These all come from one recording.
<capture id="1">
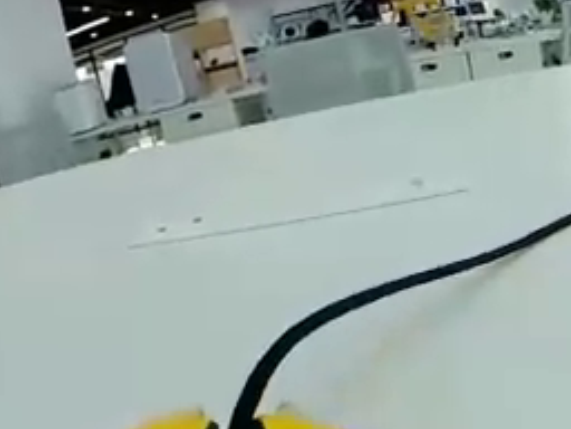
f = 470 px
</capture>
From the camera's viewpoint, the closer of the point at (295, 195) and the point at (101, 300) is the point at (101, 300).
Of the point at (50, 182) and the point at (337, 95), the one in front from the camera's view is the point at (50, 182).
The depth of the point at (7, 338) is 28.8 cm.
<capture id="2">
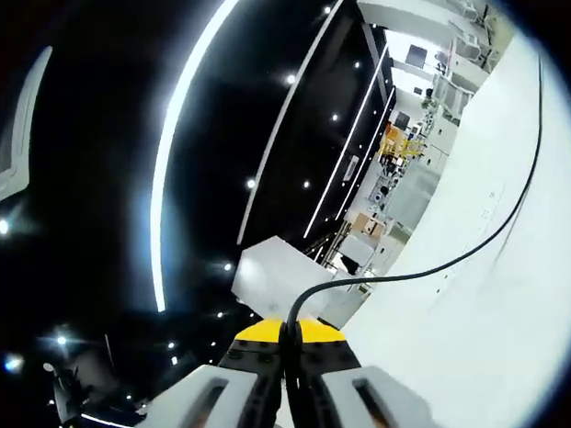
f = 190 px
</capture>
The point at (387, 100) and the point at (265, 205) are 554.1 cm apart.
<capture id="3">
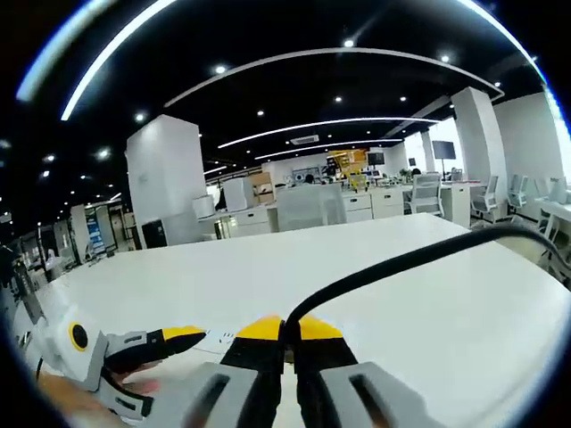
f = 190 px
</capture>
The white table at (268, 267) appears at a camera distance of 46.4 cm.
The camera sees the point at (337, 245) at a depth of 53.3 cm.
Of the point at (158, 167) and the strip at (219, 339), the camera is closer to the strip at (219, 339).
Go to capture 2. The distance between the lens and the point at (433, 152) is 163.3 cm.
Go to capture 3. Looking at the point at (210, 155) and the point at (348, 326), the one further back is the point at (210, 155).
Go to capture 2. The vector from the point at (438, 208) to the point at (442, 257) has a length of 32.4 cm.
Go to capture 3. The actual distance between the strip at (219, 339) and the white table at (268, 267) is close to 25.1 cm.
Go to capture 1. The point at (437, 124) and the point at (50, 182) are 83.1 cm apart.
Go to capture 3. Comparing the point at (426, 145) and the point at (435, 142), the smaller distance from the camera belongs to the point at (435, 142).
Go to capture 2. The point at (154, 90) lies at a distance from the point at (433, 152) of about 297.5 cm.
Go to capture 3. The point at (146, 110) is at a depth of 192.4 cm.
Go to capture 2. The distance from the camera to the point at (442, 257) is 35.4 cm.
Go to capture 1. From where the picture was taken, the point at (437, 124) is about 60.9 cm away.
